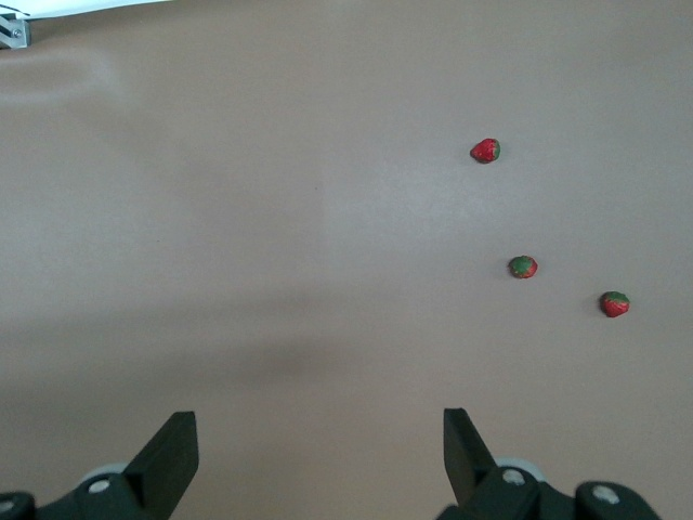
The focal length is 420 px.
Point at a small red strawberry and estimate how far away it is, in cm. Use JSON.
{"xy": [487, 151], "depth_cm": 57.6}
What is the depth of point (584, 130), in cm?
58.6
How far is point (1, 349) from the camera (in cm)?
63.6
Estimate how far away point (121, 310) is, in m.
0.625
